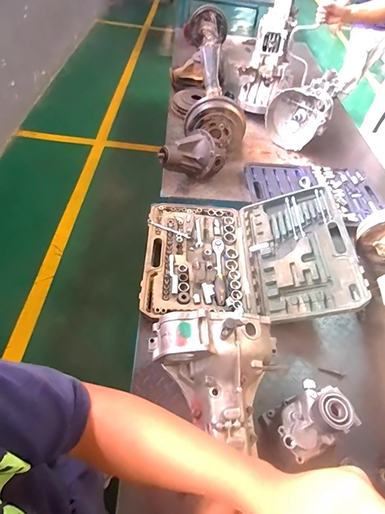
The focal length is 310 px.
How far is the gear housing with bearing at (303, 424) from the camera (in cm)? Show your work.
Opposite edges: (262, 456), (343, 394)
Real size ≈ 23.2 cm
Size in the image = √((343 − 262)² + (456 − 394)²) = 102 px
Depth = focal length × real size / size in the image = 310 × 23.2 / 102 = 70.5 cm
